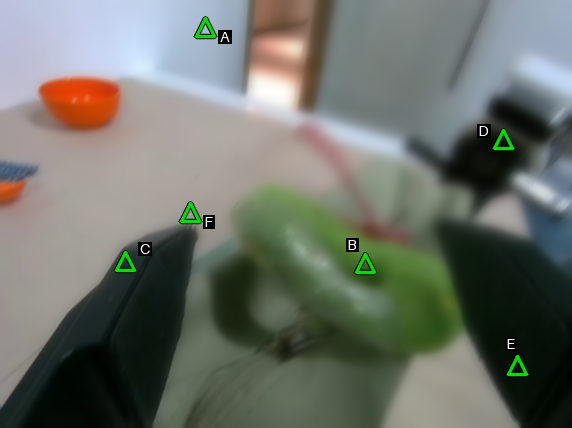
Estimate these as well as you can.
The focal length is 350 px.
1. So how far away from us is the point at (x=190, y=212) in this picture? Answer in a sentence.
From where the picture was taken, the point at (x=190, y=212) is about 0.399 m away.
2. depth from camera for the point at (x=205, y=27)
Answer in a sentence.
The point at (x=205, y=27) lies at roughly 0.946 m from the camera.
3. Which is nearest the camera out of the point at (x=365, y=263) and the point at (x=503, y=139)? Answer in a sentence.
Of the point at (x=365, y=263) and the point at (x=503, y=139), the one in front from the camera's view is the point at (x=365, y=263).
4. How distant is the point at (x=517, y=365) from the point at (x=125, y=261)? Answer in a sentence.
The distance of the point at (x=125, y=261) from the point at (x=517, y=365) is about 0.082 m.
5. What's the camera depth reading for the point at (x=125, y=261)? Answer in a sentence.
The distance from the camera to the point at (x=125, y=261) is 0.075 m.
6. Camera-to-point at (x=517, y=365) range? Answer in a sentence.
The z-distance from the camera to the point at (x=517, y=365) is 0.068 m.
